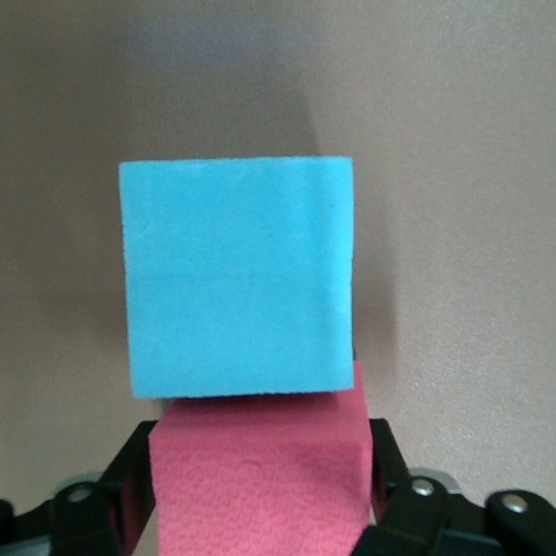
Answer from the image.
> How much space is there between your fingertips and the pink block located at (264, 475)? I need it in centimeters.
4.1 cm
